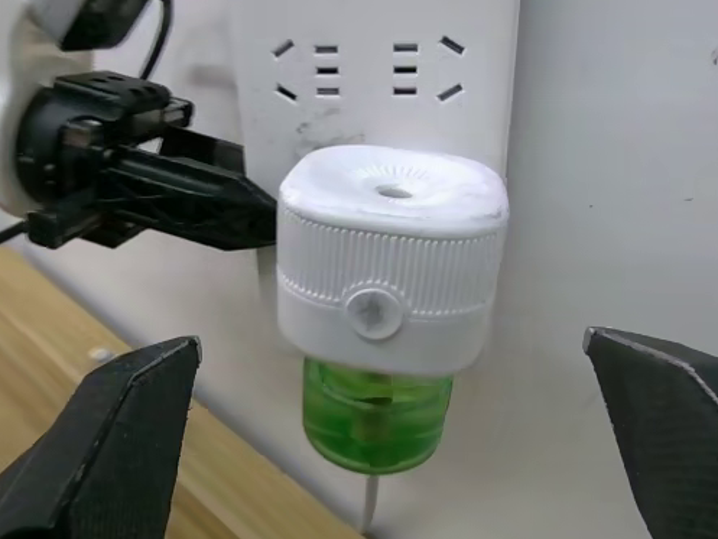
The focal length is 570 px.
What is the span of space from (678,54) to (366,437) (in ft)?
0.477

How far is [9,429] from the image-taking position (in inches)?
15.42

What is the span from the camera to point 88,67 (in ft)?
0.727

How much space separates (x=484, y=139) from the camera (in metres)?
0.172

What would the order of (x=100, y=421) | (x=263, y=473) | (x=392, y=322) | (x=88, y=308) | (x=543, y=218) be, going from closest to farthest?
(x=100, y=421) → (x=392, y=322) → (x=543, y=218) → (x=263, y=473) → (x=88, y=308)

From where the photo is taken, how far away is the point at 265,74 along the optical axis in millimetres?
177

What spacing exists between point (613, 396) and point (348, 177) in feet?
0.267

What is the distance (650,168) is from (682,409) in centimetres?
12.7

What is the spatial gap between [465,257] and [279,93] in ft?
0.299

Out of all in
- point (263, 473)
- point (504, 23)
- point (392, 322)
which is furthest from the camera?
point (263, 473)

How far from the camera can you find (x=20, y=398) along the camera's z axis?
416mm

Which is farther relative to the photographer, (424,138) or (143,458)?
(424,138)

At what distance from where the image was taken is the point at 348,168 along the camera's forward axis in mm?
153

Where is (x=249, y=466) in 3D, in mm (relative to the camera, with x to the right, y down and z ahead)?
(-76, 136, 381)

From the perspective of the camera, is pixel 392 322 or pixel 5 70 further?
pixel 5 70

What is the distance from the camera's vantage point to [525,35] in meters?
0.185

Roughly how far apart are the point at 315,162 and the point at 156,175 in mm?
73

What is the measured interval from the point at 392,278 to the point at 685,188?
11.2 centimetres

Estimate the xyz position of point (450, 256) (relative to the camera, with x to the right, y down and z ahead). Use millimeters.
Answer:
(20, -3, 122)

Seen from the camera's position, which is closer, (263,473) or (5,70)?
(5,70)

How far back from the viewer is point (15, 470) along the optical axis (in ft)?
0.197

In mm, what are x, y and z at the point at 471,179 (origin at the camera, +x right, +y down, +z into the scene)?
(30, -23, 150)

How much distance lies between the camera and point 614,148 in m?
0.183
